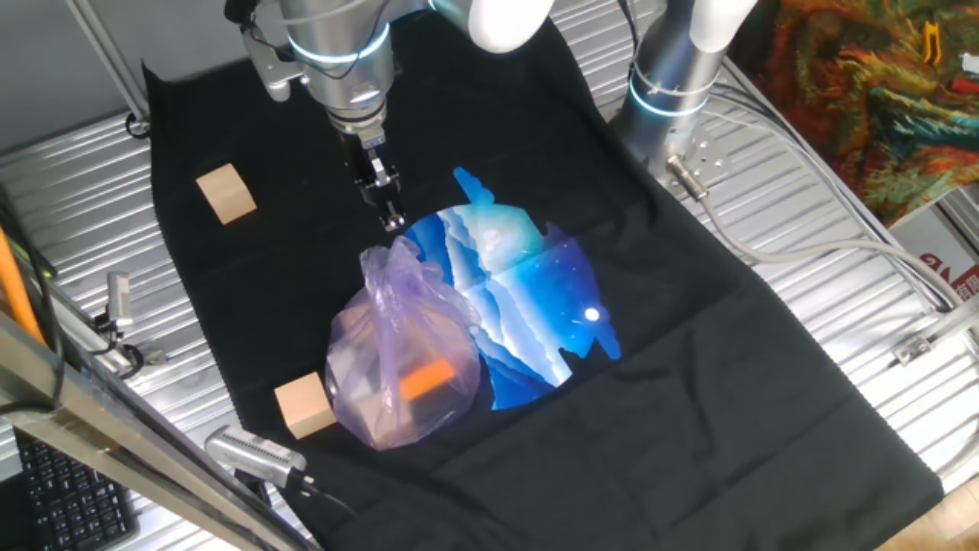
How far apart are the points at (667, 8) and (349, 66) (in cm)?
48.2
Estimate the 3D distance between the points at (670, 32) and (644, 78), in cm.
9.7
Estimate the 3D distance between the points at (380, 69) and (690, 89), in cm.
51.8
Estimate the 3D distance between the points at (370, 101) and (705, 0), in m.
0.446
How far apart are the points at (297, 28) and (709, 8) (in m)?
0.519
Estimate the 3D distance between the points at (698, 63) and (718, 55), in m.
0.032
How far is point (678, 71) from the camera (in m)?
1.006
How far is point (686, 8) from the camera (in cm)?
91.2
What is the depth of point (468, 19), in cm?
63.1
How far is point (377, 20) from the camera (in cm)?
67.2
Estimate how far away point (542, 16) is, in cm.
65.8
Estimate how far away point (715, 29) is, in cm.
92.9
